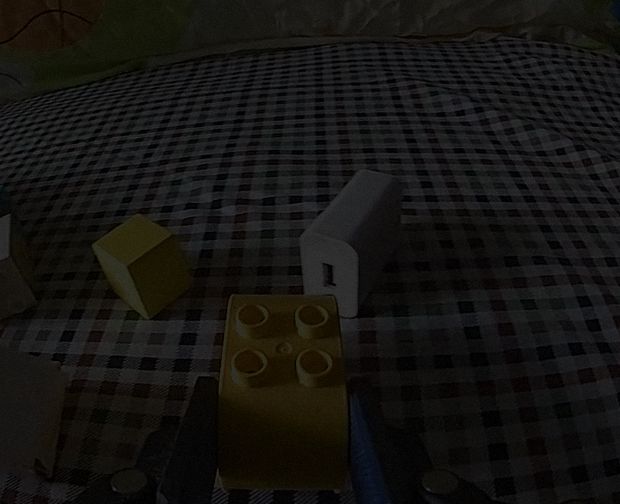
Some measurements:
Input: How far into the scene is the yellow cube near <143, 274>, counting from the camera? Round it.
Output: Roughly 0.17 meters.
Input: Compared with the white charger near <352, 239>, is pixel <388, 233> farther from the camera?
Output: Yep.
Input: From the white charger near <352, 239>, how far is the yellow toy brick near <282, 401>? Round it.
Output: Roughly 0.07 meters.
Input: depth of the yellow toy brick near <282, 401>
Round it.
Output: Roughly 0.11 meters.
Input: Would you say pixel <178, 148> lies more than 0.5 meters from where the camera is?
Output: Nope.
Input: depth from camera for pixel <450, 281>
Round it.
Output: Roughly 0.19 meters.
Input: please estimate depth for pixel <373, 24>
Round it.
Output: Roughly 0.40 meters.
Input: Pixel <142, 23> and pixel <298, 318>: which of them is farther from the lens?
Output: Pixel <142, 23>.
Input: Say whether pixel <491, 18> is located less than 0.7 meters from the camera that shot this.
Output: Yep.
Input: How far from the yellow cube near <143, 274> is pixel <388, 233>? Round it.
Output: Roughly 0.10 meters.
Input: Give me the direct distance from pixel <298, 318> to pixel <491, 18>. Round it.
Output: Roughly 0.40 meters.
